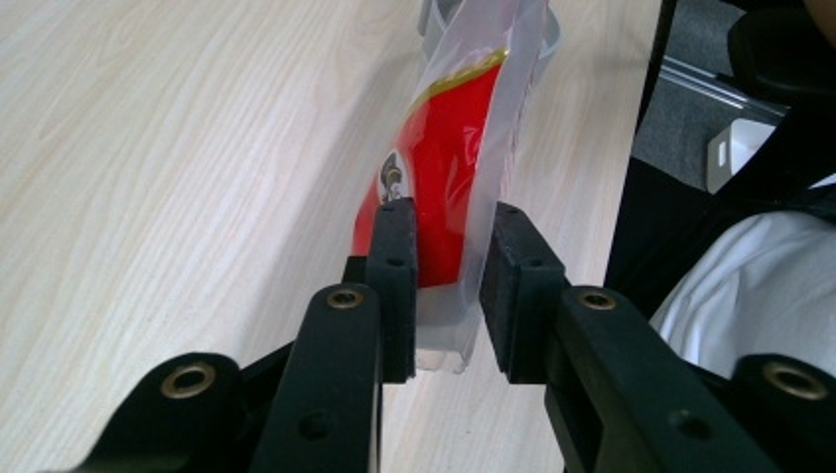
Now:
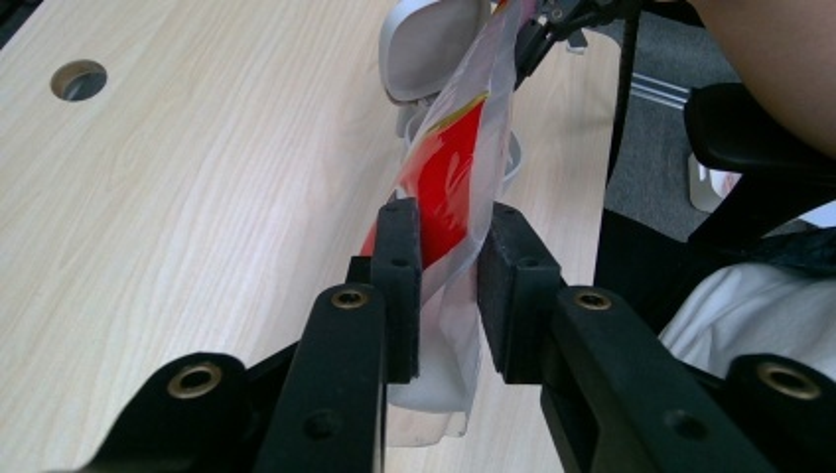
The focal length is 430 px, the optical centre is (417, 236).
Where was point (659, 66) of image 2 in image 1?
[685, 48]
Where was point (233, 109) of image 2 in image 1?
out of view
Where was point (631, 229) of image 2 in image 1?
[656, 174]
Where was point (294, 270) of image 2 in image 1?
[296, 164]
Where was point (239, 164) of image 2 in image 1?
[245, 52]
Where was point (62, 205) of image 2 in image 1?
[47, 73]
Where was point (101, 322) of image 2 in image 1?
[81, 196]
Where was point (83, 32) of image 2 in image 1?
out of view
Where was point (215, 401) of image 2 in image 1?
on the gripper
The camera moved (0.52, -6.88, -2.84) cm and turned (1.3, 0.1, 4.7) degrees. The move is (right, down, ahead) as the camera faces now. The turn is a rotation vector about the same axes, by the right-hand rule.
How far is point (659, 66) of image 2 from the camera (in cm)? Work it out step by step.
Match in image 1: (685, 48)
Lens distortion: small
Without the rotation = (685, 48) rotated by (-1.3, -0.1, -4.7) degrees = (666, 39)
Shift in y = 39 - 66 = -27 px
Pixels from centre = 39 - 236 = -197 px
Depth = (focal length * move down - pixels from centre * move ahead) / shift = (430 * (-6.88) - (-197) * (-2.84)) / (-27) = (-2958.4 - 559.48) / (-27) = -3517.88 / (-27) = 130.3 cm
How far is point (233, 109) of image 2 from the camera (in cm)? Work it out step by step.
Match in image 1: out of view, so can't triangulate
Depth: about 41.0 cm
